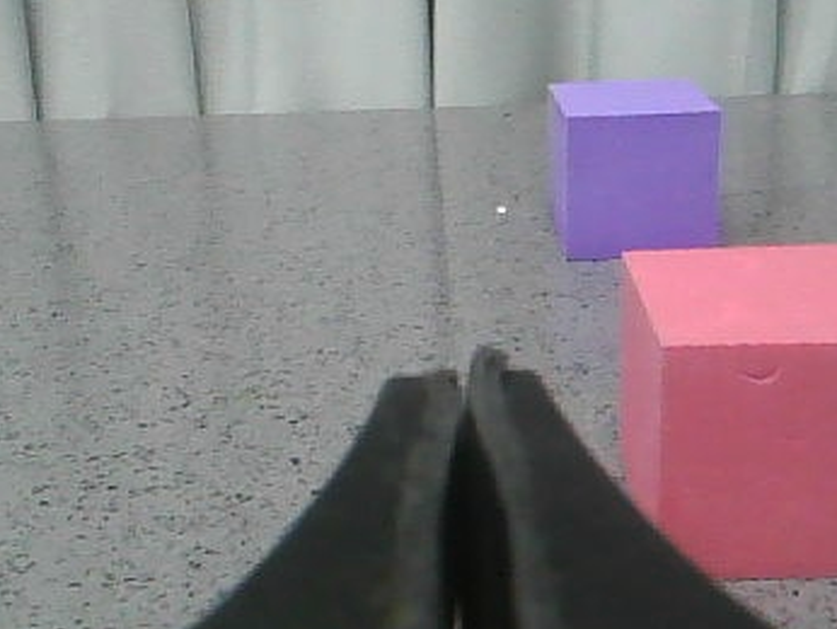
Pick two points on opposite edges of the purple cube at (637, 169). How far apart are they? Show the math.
Real size ≈ 6.4 cm
Edge pixels: (552, 169), (717, 169)
Size in the image = 717 - 552 = 165 px
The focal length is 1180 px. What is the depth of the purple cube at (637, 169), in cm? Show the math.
Distance = focal length × real size / size in the image = 1180 × 6.4 / 165 = 45.8 cm
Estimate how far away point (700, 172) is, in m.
0.465
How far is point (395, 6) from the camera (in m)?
0.708
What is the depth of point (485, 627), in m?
0.094
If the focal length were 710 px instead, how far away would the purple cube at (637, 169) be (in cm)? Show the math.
Distance = focal length × real size / size in the image = 710 × 6.4 / 165 = 27.5 cm
